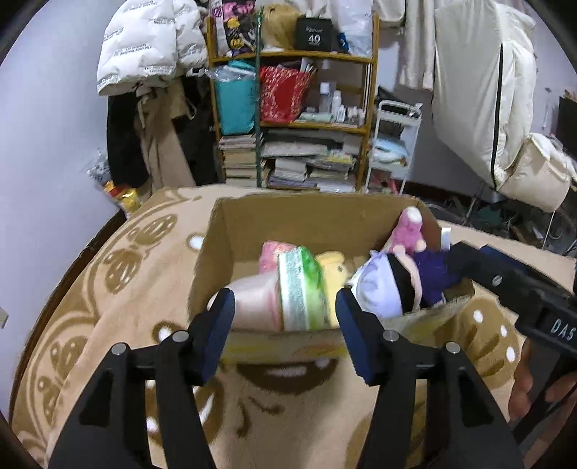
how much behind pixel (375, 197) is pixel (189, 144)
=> approximately 729 mm
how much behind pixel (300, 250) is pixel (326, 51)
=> approximately 473 mm
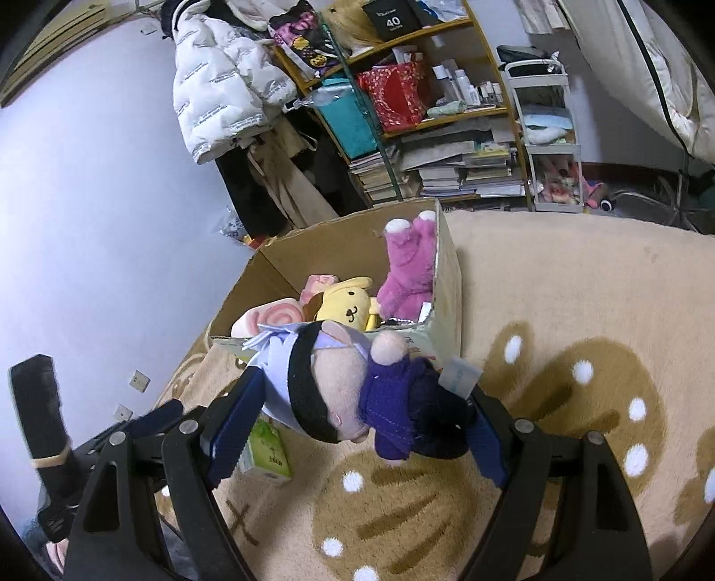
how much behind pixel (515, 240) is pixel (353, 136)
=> approximately 593 mm
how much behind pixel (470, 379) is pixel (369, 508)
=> approximately 111 mm
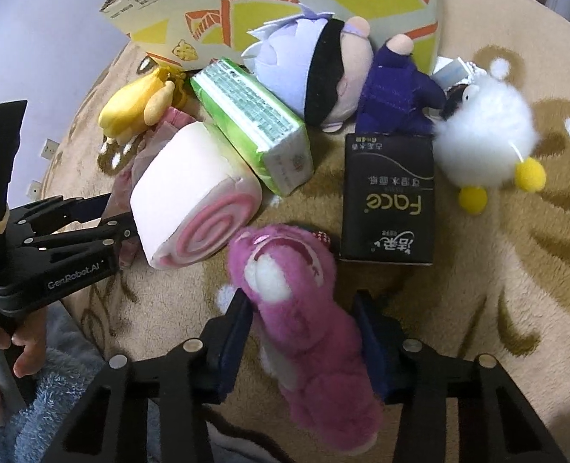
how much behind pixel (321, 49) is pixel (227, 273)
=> approximately 61 mm
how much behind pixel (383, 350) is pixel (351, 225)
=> approximately 44 mm
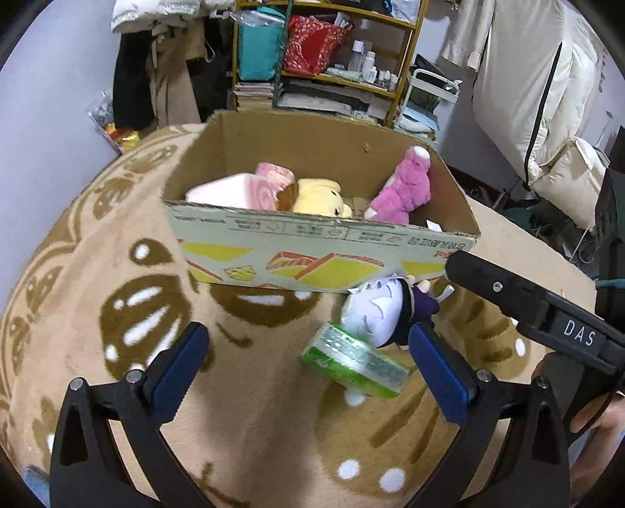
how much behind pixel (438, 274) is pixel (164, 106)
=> approximately 551 mm
